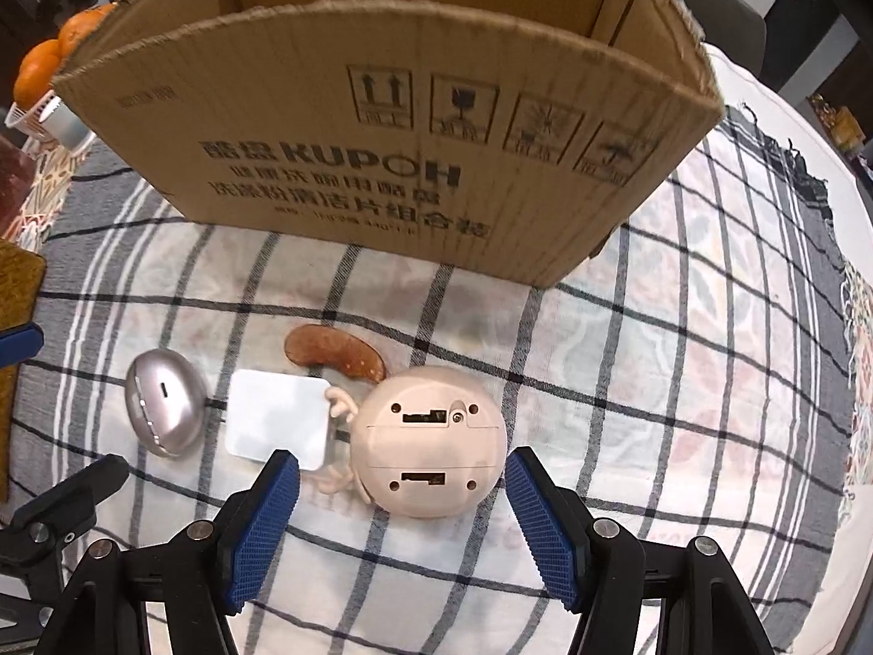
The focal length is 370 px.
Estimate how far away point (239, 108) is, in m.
0.091
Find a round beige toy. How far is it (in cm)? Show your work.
Location: (426, 433)
Edge pixels: (407, 515), (420, 367)
Span in the image = sqrt((420 - 407)**2 + (515 - 367)**2) = 149 px
Real span ~ 6.5 cm
Distance = focal length * real span / span in the image = 370 * 6.5 / 149 = 16.1 cm
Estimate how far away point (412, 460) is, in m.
0.152
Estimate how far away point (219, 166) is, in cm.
13.0
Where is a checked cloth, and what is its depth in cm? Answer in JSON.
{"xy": [675, 384], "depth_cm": 18.3}
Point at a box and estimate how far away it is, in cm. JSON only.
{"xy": [480, 106], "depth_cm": 7.6}
